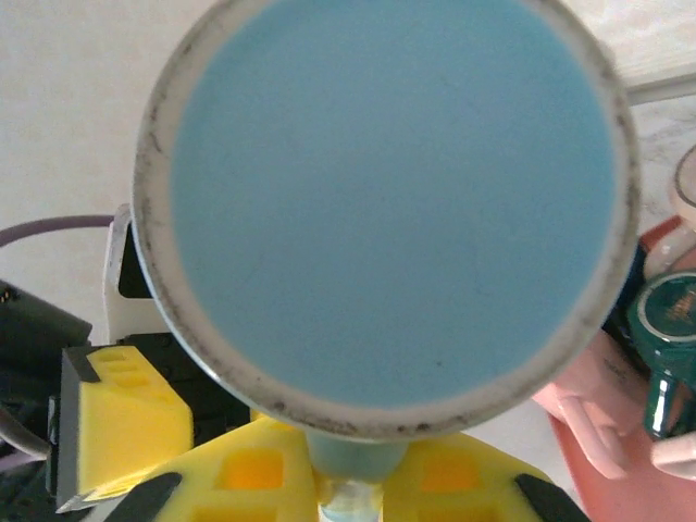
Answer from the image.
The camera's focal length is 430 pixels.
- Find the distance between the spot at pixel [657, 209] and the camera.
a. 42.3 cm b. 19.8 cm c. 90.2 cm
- a.
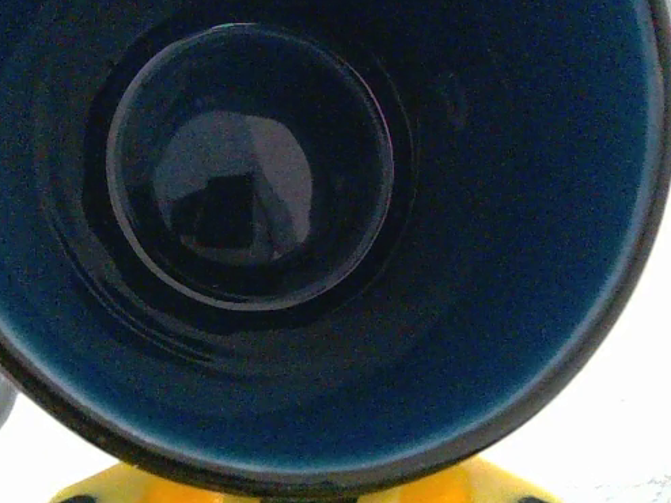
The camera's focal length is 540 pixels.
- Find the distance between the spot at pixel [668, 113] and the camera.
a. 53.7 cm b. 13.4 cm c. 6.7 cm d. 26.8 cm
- c.
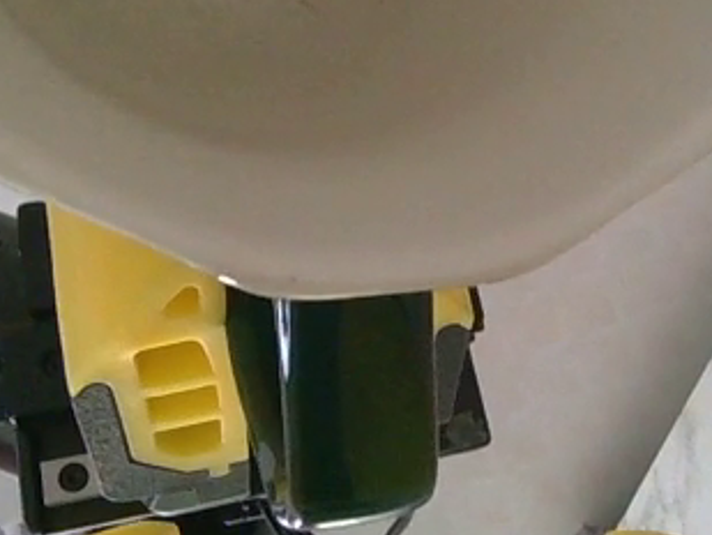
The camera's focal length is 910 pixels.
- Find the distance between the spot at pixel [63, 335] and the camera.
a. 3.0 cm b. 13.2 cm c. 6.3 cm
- b.
